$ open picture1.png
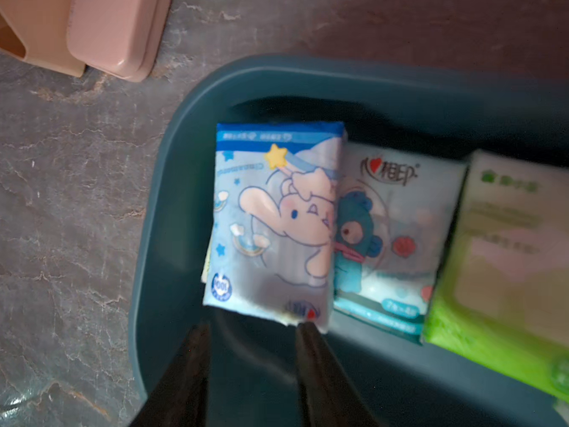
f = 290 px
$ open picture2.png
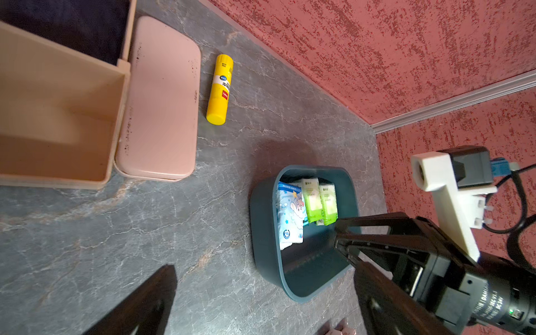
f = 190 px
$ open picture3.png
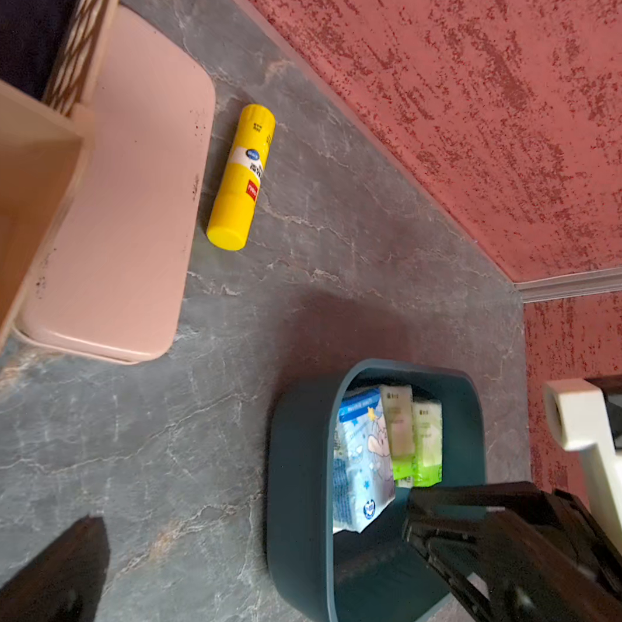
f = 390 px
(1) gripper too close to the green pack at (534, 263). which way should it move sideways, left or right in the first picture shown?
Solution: left
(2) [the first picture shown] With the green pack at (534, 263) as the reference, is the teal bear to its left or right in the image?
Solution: left
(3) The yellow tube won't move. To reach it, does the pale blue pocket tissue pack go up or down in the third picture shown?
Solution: up
